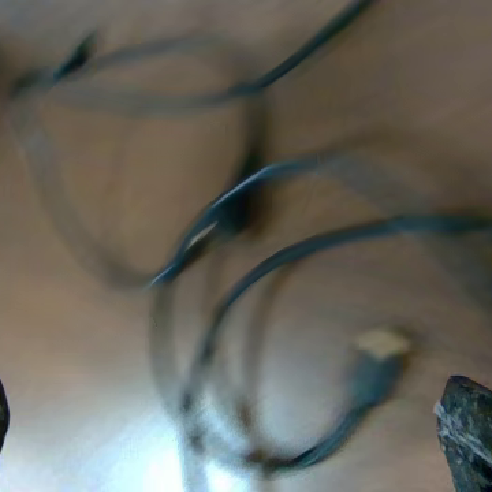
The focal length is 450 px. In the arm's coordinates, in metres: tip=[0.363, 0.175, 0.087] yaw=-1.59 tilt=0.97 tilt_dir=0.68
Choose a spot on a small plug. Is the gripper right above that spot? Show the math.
Small plug: pixel (384, 346)
Going straight down, the gripper lands at: (409, 388)
Gap right in the picture ≈ -0.009 m
Gap up in the picture ≈ 0.015 m
Picture right, in the arm's axes = (cos(yaw), sin(yaw)) = (cos(-1.59), sin(-1.59)) = (-0.019, -1.000)
Picture up, in the arm's axes = (-sin(yaw), cos(yaw)) = (1.000, -0.019)
Move = gap right × picture right + gap up × picture up = -0.009 × (-0.019, -1.000) + 0.015 × (1.000, -0.019) = (0.015, 0.009) m
Goal = tip + move = (0.363, 0.175) + (0.015, 0.009) = (0.378, 0.184) m
Length of the move = √(0.015² + 0.009²) = 0.017 m
Lined up (within 0.02 m)? 0.017 < 0.02, so yes
